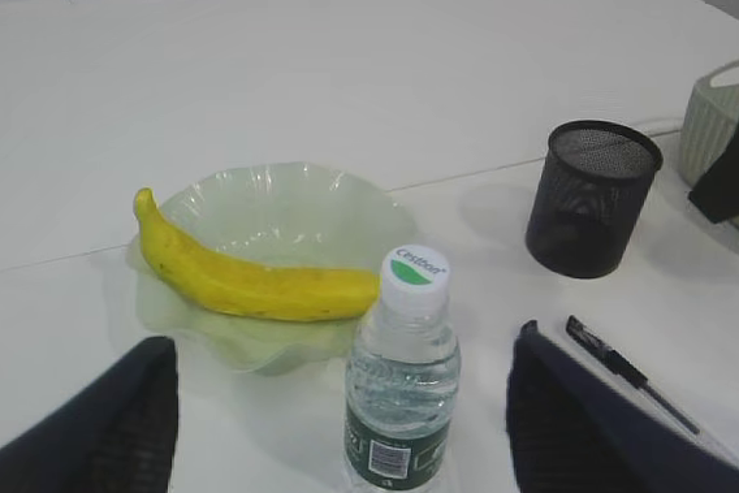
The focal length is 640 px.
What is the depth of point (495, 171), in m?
0.656
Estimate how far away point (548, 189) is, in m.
0.518
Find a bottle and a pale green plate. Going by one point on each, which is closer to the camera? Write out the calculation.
Bottle: at (403, 363), depth ≈ 31.0 cm
Pale green plate: at (280, 213), depth ≈ 56.3 cm
Comparison: 31.0 < 56.3
Answer: bottle
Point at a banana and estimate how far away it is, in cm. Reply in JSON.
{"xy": [224, 284], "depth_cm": 47.9}
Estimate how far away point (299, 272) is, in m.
0.488
